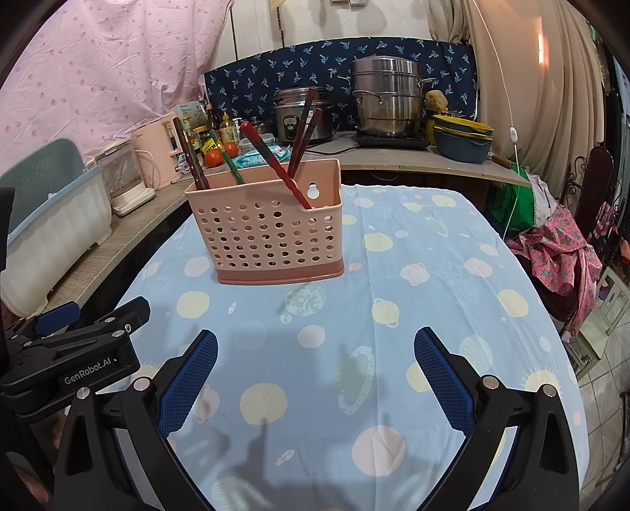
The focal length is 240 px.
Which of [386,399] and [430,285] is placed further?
[430,285]

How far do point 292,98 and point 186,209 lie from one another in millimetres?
632

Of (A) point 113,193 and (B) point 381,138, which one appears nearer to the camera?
(A) point 113,193

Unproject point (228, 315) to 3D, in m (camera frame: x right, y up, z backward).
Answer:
(-0.113, -0.065, -0.292)

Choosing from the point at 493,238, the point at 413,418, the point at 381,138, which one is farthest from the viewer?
the point at 381,138

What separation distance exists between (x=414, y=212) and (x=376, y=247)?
158 mm

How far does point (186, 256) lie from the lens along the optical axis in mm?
397

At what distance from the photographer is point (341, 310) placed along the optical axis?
0.937 feet

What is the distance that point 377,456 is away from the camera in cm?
15.4

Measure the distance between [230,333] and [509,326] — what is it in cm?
34.8

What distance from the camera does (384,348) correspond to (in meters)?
0.239

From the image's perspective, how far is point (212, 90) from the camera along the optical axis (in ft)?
3.416

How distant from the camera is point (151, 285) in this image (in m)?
0.347

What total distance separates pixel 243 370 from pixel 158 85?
1248 mm

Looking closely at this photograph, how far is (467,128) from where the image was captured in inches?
23.23

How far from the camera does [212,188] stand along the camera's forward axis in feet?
0.988

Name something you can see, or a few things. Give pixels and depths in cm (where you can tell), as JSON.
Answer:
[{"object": "chair", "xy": [596, 180]}, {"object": "blue patterned tablecloth", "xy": [393, 275], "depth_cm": 32.1}, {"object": "pink perforated utensil holder", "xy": [267, 232], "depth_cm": 28.3}, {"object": "rice cooker", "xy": [295, 114]}]

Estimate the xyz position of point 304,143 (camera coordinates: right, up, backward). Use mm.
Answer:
(-13, 131, -242)
